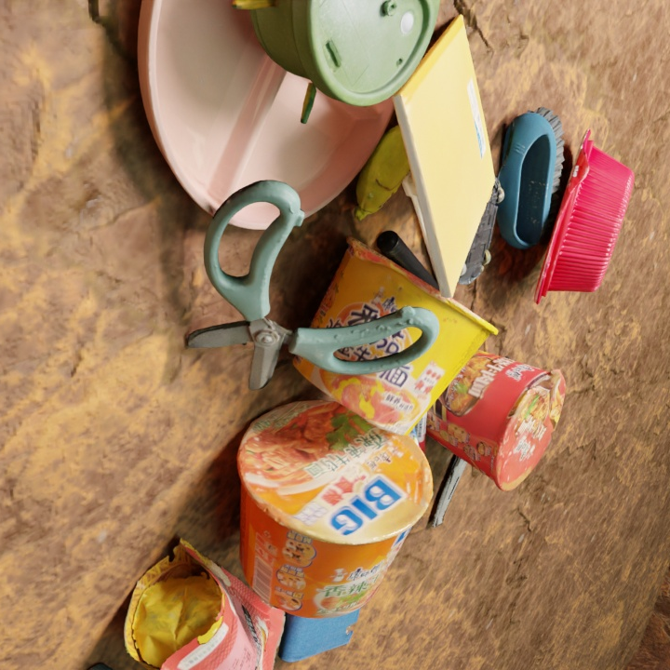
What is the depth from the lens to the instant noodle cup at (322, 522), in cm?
67.5
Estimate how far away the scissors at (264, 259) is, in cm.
55.2
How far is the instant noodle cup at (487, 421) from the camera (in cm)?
91.4
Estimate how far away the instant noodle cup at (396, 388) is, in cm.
66.4
